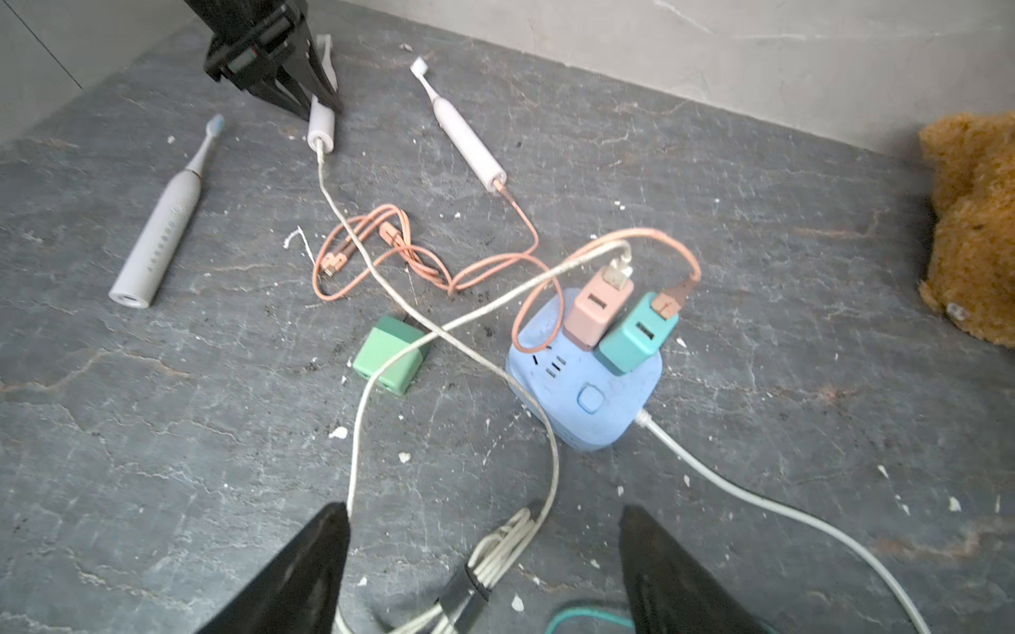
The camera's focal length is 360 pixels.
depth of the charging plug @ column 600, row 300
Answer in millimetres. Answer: Around 230 millimetres.
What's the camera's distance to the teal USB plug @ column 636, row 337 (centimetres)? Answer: Around 21.6 centimetres.
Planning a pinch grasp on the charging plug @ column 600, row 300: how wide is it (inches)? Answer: Around 1.0 inches.
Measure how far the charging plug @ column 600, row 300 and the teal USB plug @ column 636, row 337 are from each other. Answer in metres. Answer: Around 0.031 metres.
